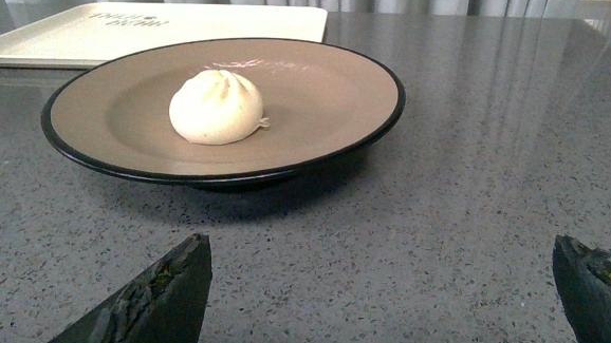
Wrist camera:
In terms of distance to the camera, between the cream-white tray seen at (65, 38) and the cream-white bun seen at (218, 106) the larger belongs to the cream-white tray.
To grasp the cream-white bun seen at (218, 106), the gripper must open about 6 cm.
